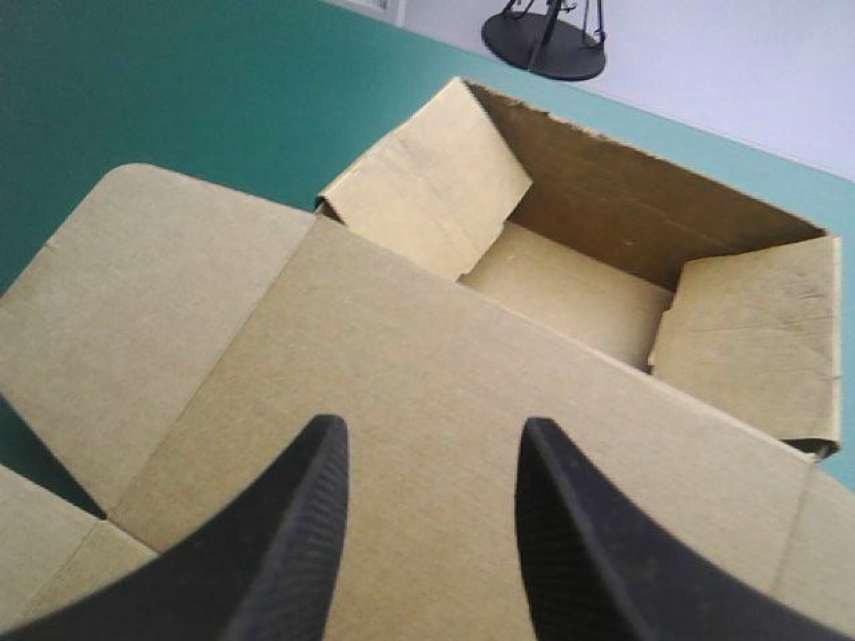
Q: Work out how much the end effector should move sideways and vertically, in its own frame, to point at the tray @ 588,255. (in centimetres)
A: 12.6cm to the right and 8.7cm down.
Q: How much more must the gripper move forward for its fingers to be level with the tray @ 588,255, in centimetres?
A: 39.7cm.
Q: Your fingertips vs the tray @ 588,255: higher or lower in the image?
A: Lower.
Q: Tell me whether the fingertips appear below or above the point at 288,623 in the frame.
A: Above.
